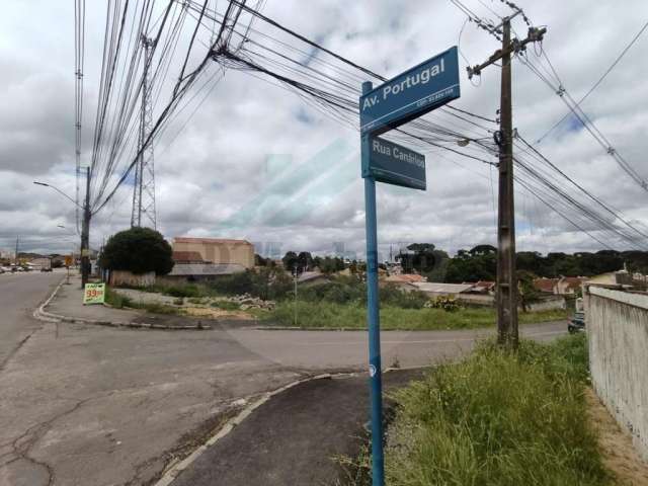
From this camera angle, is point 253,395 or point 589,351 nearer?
point 253,395

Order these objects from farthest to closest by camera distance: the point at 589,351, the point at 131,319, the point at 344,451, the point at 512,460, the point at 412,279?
1. the point at 412,279
2. the point at 131,319
3. the point at 589,351
4. the point at 344,451
5. the point at 512,460

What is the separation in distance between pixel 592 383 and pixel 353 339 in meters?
7.46

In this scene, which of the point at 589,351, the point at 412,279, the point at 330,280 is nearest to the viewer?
the point at 589,351

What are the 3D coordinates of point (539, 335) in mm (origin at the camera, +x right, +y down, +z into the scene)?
(9962, 4289, 18438)

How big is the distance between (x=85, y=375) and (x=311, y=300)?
59.1 feet

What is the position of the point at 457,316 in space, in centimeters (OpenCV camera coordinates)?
(798, 440, 2386)

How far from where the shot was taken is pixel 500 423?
3855 mm

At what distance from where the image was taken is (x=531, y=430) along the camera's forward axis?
3693 mm

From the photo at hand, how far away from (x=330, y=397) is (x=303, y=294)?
2193cm

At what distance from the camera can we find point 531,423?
3.81 metres

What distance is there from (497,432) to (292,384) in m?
3.81

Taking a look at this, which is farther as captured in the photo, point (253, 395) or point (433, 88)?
point (253, 395)

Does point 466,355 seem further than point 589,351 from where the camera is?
No

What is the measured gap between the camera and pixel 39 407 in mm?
5785

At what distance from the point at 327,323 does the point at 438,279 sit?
50946mm

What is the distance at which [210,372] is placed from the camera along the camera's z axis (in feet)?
25.8

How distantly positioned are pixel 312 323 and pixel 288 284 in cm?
1372

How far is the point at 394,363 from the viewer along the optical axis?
8.85 m

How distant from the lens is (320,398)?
19.2ft

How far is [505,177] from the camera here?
857 cm

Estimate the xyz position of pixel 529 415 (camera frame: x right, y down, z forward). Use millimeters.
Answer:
(2026, 1706, 3936)

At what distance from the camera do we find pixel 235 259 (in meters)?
63.2
